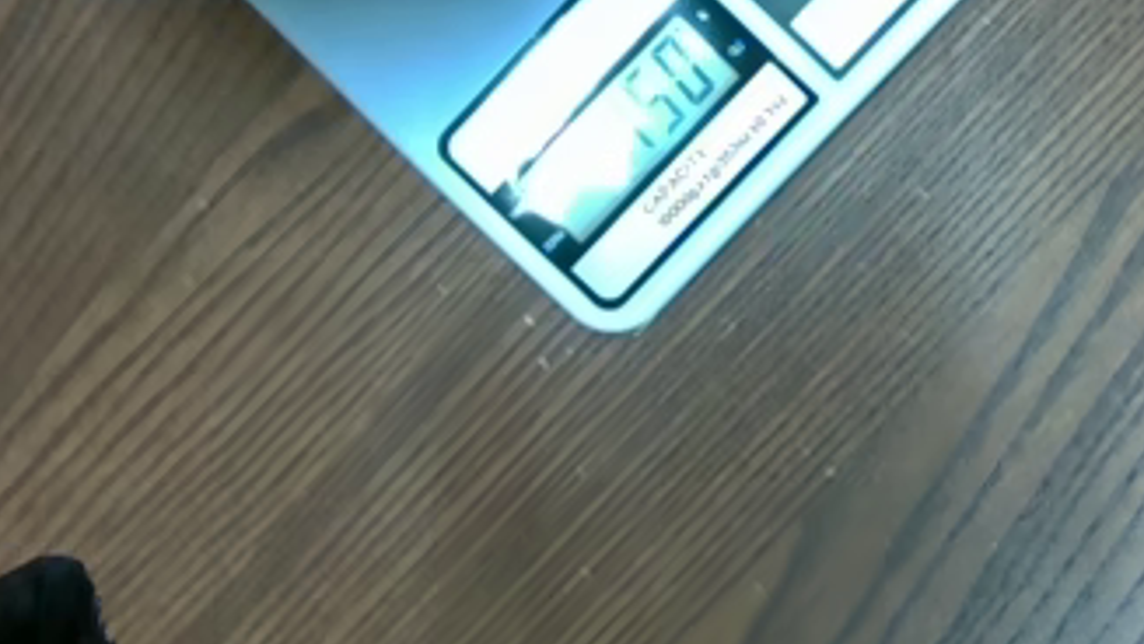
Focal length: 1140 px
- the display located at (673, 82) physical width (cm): 2.0
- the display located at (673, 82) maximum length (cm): 5.5
